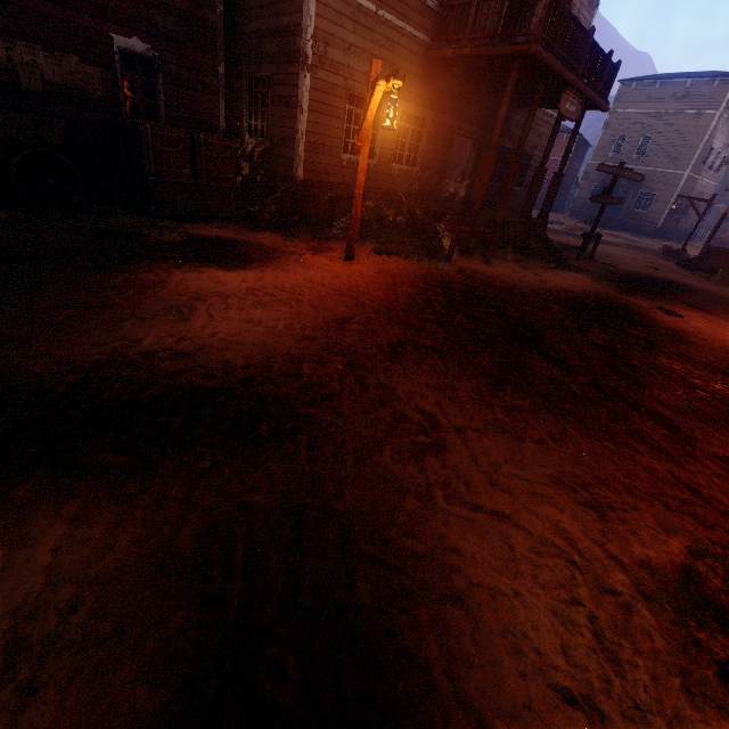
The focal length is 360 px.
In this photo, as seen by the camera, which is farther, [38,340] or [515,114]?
[515,114]

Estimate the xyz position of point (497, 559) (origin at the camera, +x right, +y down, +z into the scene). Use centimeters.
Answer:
(80, 118, 219)

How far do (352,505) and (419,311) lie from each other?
396cm

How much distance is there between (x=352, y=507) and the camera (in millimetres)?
2330

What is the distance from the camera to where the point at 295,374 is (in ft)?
11.8

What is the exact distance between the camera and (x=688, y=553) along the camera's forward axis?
2.47 metres

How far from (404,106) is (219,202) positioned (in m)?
6.07

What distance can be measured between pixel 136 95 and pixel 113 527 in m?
11.5

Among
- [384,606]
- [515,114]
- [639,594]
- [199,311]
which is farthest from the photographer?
[515,114]

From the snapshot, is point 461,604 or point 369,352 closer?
point 461,604

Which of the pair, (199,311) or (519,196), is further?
(519,196)

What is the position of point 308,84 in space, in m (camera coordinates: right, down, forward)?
(-1.30, -6.43, 8.38)

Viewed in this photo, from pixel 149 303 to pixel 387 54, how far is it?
9.41 m

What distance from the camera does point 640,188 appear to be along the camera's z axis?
31.2 meters

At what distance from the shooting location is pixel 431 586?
1973 millimetres

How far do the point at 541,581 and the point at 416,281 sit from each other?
19.3ft

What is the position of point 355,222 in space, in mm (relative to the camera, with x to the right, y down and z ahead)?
(-173, -2865, 7363)

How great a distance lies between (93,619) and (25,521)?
748 mm

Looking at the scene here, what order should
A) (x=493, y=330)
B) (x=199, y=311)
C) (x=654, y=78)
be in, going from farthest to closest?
1. (x=654, y=78)
2. (x=493, y=330)
3. (x=199, y=311)

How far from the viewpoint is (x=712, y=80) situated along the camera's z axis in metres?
26.7

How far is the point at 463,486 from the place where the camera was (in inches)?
103

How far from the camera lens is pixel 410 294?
648cm

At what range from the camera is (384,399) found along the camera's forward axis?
11.3 feet
